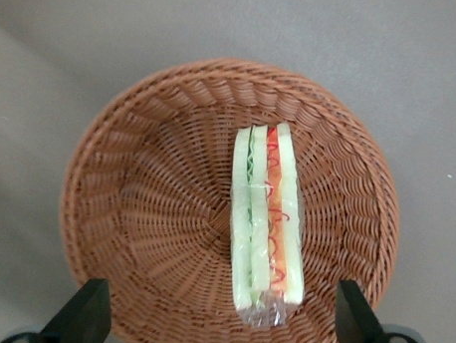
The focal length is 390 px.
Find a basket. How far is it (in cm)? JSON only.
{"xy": [132, 216], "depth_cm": 37.8}
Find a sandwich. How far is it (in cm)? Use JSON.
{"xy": [269, 216], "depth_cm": 28.1}
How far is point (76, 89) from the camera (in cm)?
36.6
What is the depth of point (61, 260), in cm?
40.3
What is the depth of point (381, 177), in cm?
31.4
